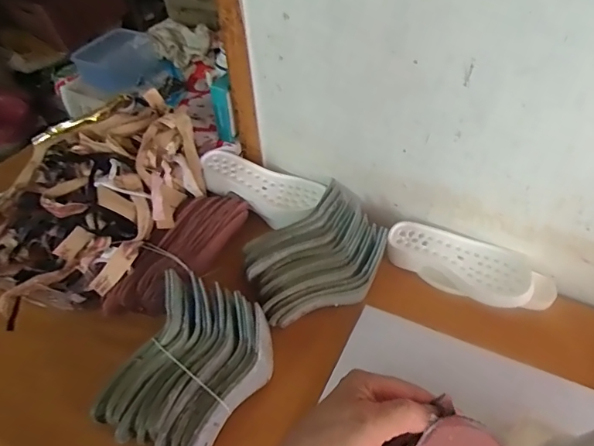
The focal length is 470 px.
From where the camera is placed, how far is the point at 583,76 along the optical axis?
541 millimetres

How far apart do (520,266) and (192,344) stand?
53.1 centimetres

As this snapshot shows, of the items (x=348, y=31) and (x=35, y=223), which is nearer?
(x=348, y=31)

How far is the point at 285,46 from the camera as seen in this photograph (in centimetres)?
75.2

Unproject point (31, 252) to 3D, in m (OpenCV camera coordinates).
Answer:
(-0.387, 0.045, 0.737)

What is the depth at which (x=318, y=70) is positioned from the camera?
0.754m

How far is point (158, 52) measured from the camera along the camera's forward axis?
113.7 centimetres

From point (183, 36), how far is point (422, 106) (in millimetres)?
682

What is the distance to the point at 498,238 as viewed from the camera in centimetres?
77.0

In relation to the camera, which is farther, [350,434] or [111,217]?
[111,217]

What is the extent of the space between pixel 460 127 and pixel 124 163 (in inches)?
21.79

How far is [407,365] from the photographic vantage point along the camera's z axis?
70.4 centimetres

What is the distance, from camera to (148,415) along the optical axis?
62.4 cm

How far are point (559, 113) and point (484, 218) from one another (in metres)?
0.221

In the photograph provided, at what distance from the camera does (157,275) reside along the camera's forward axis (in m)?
0.760

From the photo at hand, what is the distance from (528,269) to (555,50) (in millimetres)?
351

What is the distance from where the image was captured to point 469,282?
0.748m

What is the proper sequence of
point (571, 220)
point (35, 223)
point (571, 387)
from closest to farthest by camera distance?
point (571, 387) < point (571, 220) < point (35, 223)

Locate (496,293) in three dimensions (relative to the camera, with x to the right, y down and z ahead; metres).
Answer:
(0.327, 0.116, 0.721)

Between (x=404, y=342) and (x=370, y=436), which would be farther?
(x=404, y=342)

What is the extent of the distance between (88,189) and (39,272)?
0.464 feet

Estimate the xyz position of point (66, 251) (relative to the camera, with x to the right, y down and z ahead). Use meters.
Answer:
(-0.330, 0.043, 0.717)

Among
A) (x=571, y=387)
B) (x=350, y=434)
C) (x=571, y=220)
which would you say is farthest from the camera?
(x=571, y=220)
